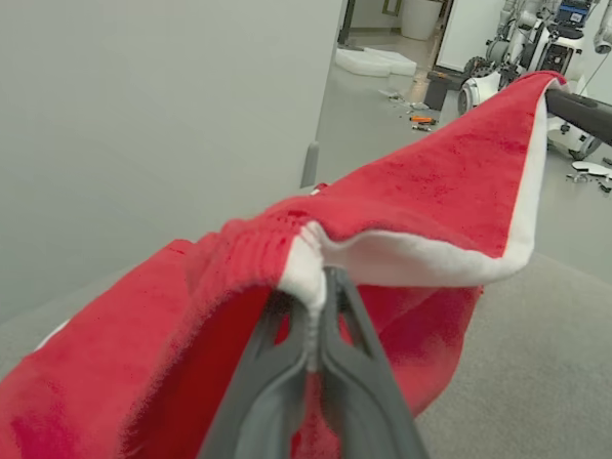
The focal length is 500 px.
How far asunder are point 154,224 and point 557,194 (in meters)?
1.675

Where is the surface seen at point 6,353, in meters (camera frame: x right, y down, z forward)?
(-0.190, 0.079, 0.306)

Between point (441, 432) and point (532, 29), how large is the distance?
2.506 metres

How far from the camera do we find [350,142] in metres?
2.033

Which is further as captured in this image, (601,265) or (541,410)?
(601,265)

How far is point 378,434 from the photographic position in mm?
67

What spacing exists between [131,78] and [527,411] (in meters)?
0.611

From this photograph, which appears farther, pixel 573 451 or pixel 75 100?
pixel 75 100

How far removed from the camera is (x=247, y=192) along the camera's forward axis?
3.374 feet

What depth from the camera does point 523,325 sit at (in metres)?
0.441

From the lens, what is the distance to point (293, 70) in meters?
0.997

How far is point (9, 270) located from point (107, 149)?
20.5cm

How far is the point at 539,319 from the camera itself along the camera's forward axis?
1.503 ft

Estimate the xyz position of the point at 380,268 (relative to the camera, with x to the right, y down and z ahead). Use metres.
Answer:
(0.019, 0.010, 0.125)

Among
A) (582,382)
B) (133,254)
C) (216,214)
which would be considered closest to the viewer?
(582,382)

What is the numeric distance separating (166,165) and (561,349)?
614 mm

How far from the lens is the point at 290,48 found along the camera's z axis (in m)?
0.964

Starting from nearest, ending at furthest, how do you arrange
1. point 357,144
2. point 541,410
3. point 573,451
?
point 573,451
point 541,410
point 357,144

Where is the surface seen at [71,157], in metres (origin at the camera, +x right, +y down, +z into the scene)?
(-0.303, -0.094, 0.642)

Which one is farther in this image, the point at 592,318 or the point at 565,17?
the point at 565,17

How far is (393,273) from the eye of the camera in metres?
0.127

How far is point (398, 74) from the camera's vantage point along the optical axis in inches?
127.16

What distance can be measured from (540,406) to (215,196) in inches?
27.78
